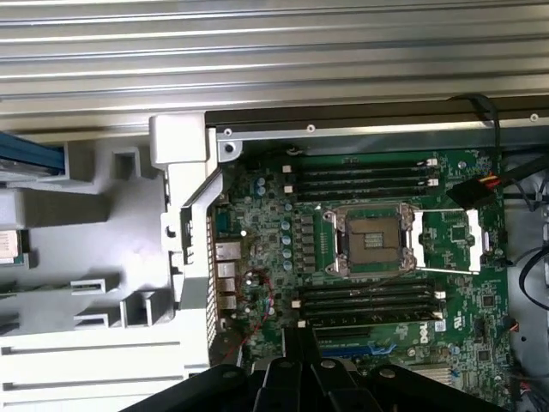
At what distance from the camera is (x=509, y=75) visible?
1.236 ft

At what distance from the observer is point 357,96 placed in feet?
1.229

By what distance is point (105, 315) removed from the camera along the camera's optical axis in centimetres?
34.4

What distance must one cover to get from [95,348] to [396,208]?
364 mm

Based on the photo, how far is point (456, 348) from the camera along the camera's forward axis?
35.2 cm

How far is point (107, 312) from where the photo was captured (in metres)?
0.347

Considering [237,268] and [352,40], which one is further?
[352,40]

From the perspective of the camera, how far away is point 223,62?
0.372 meters

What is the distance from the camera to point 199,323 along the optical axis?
20.2 cm

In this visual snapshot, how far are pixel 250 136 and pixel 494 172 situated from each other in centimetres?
29.4

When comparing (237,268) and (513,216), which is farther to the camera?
(513,216)

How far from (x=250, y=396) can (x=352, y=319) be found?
0.862 feet

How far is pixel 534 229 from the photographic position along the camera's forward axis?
0.372m

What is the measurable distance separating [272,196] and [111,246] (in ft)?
0.601

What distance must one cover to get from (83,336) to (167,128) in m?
0.296

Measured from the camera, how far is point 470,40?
0.377 meters

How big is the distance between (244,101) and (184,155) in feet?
0.635

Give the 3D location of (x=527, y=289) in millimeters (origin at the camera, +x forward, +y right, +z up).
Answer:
(375, 286, -90)

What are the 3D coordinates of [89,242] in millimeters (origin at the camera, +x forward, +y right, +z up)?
(365, -200, -35)

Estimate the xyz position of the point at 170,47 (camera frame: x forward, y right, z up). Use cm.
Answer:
(37.1, -11.5, 18.0)
